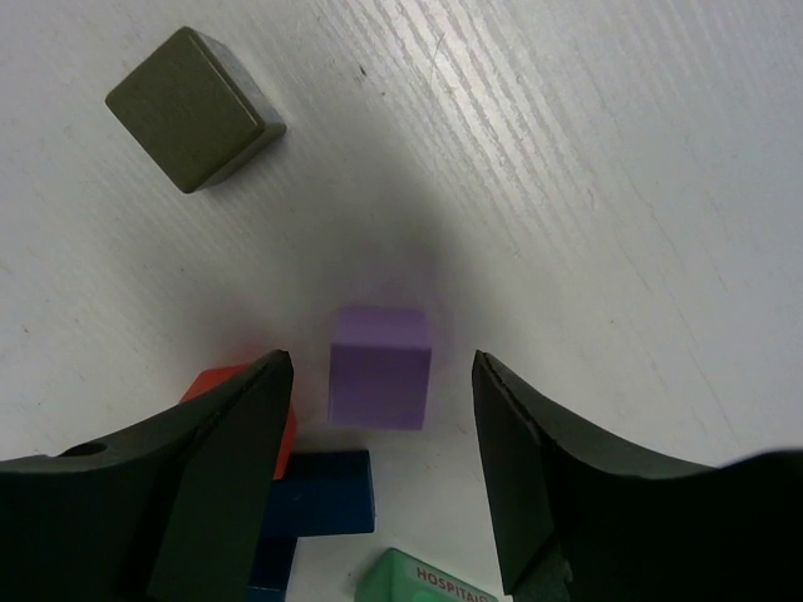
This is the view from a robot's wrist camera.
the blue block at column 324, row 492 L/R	left
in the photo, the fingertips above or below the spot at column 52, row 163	below
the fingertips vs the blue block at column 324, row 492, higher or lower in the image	higher
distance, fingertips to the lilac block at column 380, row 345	0.009 m
